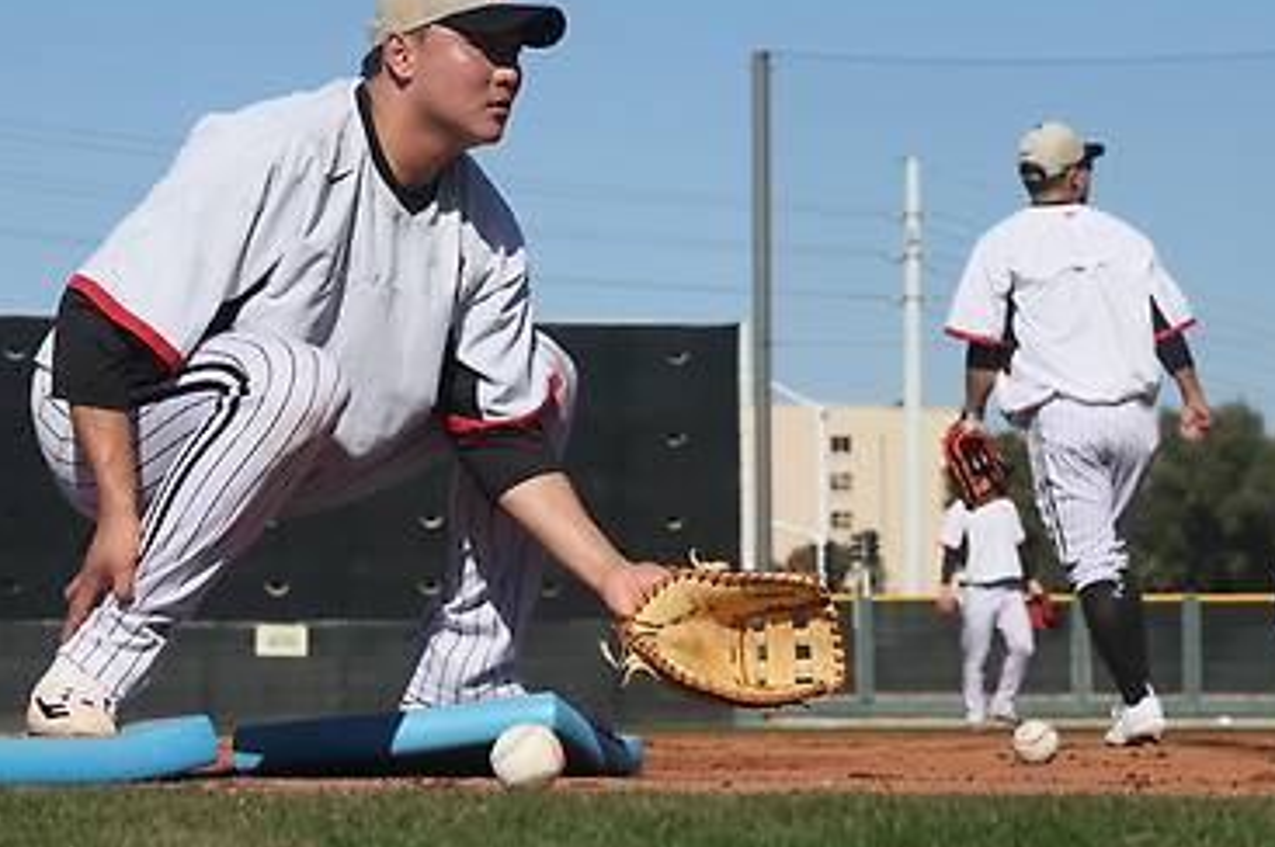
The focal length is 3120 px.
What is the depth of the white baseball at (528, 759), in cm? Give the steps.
Endpoints: (489, 756), (566, 756)
Physical span ≈ 16.1 cm
Span in pixels = 566 − 489 = 77 px
Distance = focal length × physical span ÷ span in pixels = 3120 × 16.1 ÷ 77 = 652.4 cm
